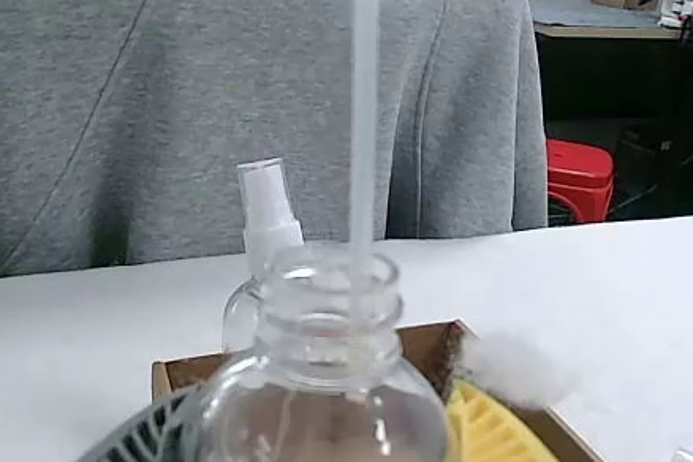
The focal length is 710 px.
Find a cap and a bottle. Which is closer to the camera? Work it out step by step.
Cap: pixel (269, 222), depth: about 26.4 cm
Bottle: pixel (315, 459), depth: about 10.4 cm
Depths: 10.4 < 26.4
Answer: bottle
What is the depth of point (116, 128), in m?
0.459
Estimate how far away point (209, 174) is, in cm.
47.9
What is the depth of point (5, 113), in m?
0.442
